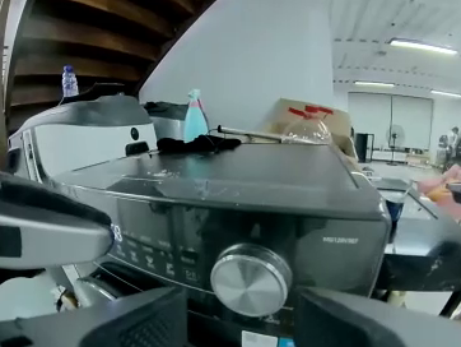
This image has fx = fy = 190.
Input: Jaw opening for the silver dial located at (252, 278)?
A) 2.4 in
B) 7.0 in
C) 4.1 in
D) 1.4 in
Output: A
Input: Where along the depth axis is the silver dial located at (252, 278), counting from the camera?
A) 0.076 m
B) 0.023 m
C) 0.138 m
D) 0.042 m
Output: C
